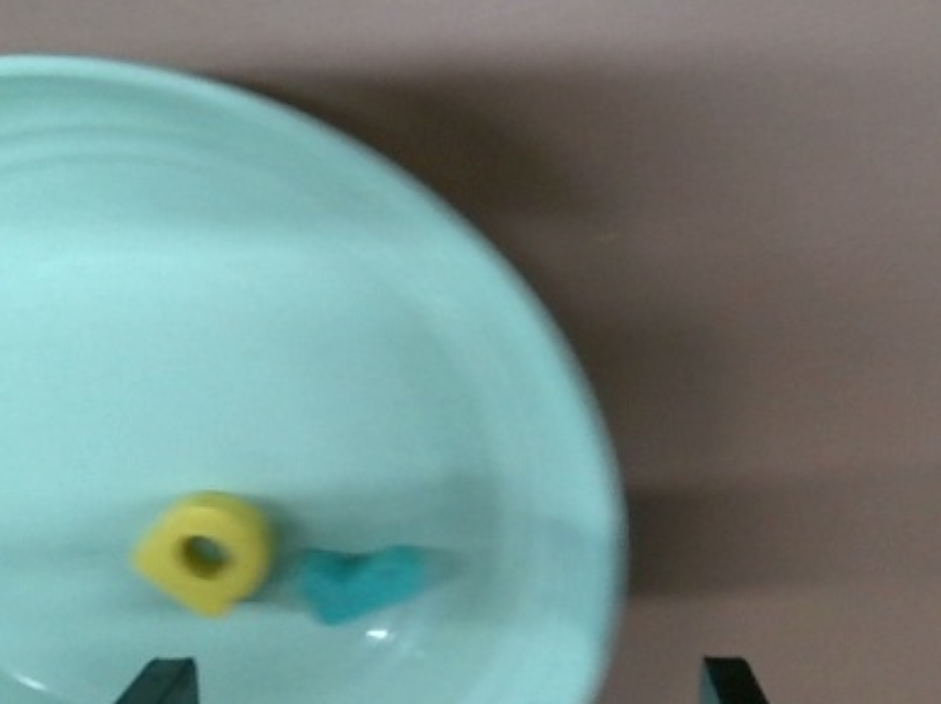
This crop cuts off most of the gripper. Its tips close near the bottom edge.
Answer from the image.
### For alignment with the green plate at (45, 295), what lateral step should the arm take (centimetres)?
left 8.1

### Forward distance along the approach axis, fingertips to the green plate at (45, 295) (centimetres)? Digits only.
2.6

